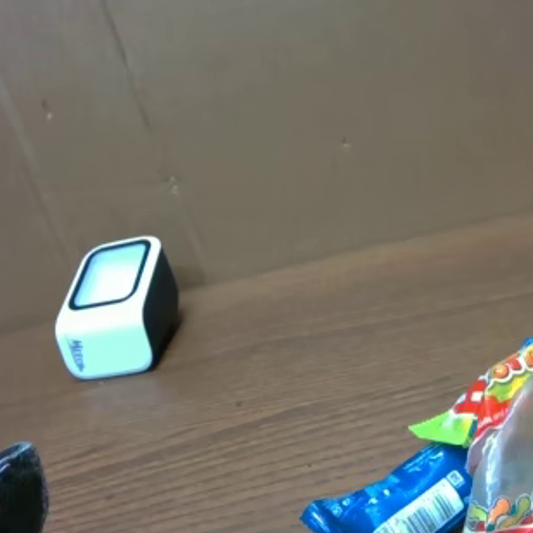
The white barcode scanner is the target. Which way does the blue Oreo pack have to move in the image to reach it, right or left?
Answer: Left
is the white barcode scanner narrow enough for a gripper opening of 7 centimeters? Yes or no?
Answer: No
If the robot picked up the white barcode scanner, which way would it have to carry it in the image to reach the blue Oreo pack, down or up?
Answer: Down
